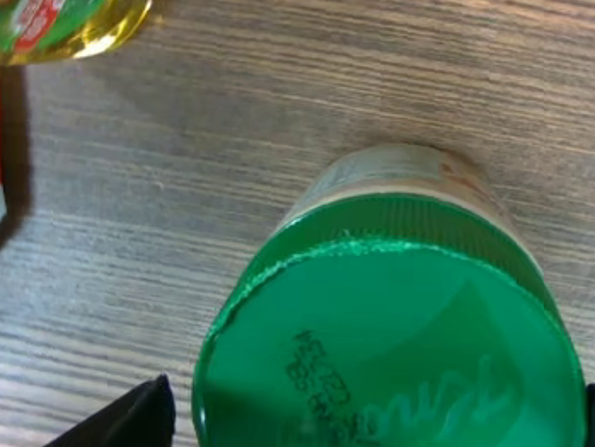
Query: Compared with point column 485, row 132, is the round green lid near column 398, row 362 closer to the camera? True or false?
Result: True
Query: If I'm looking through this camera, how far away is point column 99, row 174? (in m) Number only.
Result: 0.183
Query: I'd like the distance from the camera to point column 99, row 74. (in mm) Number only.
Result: 173
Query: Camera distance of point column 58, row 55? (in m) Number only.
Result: 0.149
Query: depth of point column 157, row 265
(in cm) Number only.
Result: 18.9
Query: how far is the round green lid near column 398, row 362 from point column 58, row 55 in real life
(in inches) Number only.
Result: 4.7
